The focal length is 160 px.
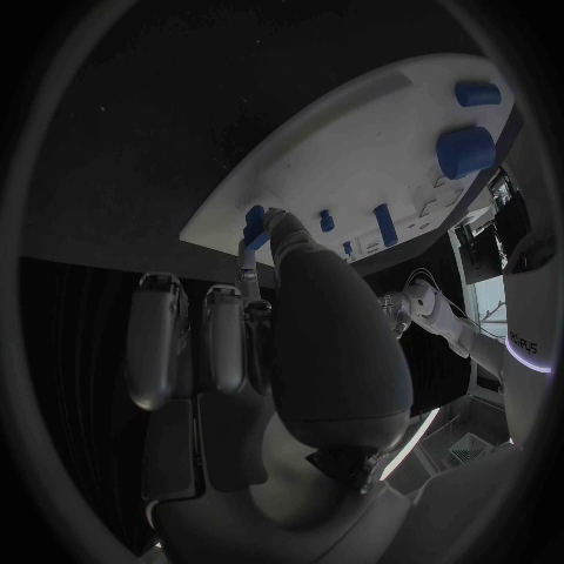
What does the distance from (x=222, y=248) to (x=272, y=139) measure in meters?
0.138

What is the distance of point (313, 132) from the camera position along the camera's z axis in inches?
2.94

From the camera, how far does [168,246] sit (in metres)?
0.170

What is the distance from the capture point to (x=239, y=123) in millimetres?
78

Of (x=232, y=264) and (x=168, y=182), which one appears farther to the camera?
(x=232, y=264)

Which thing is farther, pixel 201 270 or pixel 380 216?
pixel 201 270

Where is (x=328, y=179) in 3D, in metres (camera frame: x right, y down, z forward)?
(0.038, -0.062, 0.107)

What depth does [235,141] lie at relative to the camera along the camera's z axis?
0.088m

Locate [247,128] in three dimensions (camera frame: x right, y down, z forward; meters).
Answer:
(-0.020, -0.079, 0.082)

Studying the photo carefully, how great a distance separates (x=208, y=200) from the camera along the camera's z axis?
123 mm

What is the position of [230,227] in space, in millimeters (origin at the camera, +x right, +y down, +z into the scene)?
(-52, -47, 163)

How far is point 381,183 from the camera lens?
0.115 metres

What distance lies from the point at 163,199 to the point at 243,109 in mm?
92

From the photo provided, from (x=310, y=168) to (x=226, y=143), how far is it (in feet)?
0.195

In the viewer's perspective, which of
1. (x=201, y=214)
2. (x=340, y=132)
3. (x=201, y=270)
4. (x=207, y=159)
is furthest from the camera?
(x=201, y=270)

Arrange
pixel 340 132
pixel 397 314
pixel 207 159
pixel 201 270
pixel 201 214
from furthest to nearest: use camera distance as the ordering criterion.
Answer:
pixel 397 314 > pixel 201 270 > pixel 201 214 > pixel 207 159 > pixel 340 132

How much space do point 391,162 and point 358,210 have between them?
0.061 metres

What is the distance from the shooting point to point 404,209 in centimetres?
18.6

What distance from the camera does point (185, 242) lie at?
17.5cm

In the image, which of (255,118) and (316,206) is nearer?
(255,118)

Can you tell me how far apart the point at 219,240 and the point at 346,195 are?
145 millimetres

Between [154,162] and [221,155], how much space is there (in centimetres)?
5.0

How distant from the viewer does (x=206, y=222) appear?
0.145m
